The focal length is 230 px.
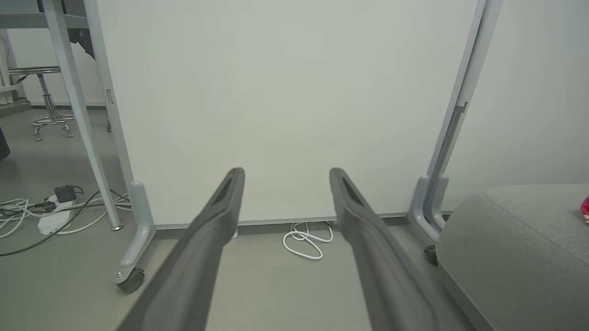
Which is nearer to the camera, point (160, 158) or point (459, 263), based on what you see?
point (459, 263)

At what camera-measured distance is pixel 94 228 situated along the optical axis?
2.637 feet

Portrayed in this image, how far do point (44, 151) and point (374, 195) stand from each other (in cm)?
208.7

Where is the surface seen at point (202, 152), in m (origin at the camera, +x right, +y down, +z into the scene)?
(-0.267, -0.018, 0.651)

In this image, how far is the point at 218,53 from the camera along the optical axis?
1.809 feet

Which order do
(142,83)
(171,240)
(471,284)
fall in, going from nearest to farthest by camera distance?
1. (471,284)
2. (142,83)
3. (171,240)

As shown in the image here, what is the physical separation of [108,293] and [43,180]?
1003 millimetres

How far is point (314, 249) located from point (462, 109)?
66.5cm

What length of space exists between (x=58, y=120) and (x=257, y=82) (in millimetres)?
2471

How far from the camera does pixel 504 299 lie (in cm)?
41.2

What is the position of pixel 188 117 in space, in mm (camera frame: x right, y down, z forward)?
(-287, -111, 605)

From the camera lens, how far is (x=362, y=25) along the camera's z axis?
567mm

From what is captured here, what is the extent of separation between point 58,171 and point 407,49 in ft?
5.892

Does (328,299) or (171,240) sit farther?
(171,240)

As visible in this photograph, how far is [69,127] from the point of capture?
1.870 m

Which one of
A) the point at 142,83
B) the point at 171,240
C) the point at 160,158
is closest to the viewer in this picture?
the point at 142,83

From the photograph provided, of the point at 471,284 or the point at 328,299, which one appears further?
the point at 328,299

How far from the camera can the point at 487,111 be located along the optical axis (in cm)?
71.9

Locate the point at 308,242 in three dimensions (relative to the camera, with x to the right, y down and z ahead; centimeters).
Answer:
(5.1, 29.8, 79.4)

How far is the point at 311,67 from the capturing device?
594 mm

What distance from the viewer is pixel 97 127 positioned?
6.202 feet

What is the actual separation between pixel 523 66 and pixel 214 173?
101.9 centimetres

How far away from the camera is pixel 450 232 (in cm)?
57.3
